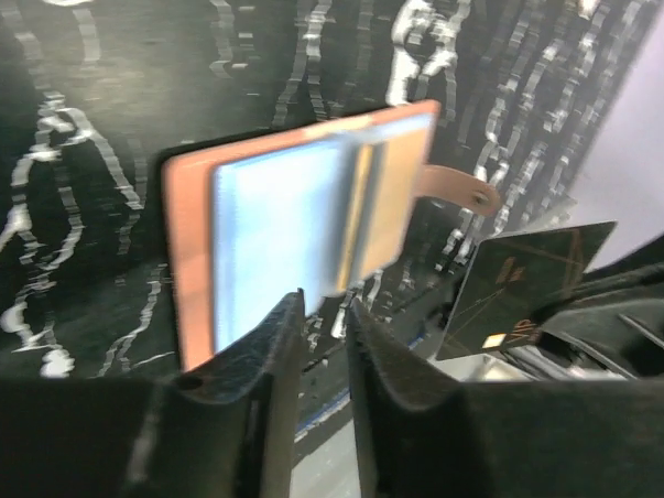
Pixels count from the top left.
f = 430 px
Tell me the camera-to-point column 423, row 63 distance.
21.2cm
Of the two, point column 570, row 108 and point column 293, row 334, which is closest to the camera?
point column 293, row 334
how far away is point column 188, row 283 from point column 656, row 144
68.2cm
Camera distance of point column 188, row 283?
16.0cm
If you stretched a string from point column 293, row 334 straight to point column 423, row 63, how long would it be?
16.4cm
